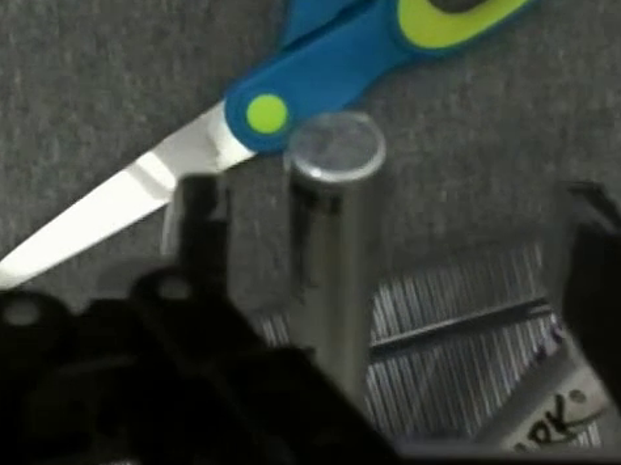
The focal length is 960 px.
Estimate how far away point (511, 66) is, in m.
0.250
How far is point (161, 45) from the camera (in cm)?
24.6
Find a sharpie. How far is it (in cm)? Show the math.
Position in the image: (337, 235)
Edges: (290, 255), (375, 261)
Size in pixels = sqrt((375 - 290)^2 + (261 - 255)^2) = 85 px
True size: about 1.4 cm
Distance from the camera = focal length * true size / size in pixels = 960 * 1.4 / 85 = 15.8 cm
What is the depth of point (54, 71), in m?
0.247
